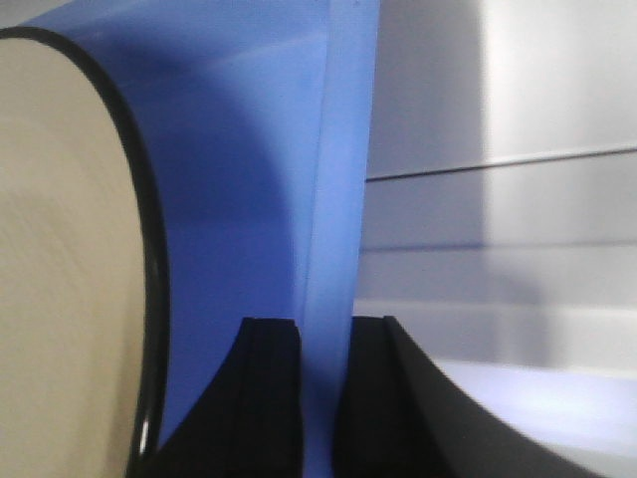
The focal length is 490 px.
(1) Pixel column 299, row 180 or pixel column 558, row 365: which one is farther away from the camera?
Solution: Pixel column 558, row 365
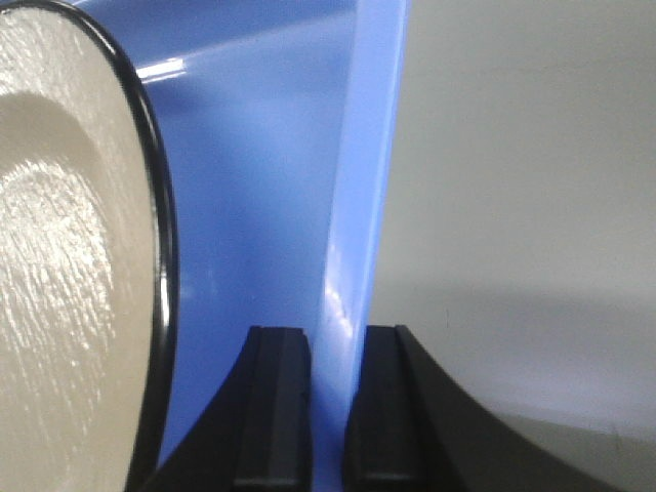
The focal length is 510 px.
(2) Pixel column 386, row 125 or pixel column 58, row 120: which one is farther away from the camera?
Solution: Pixel column 58, row 120
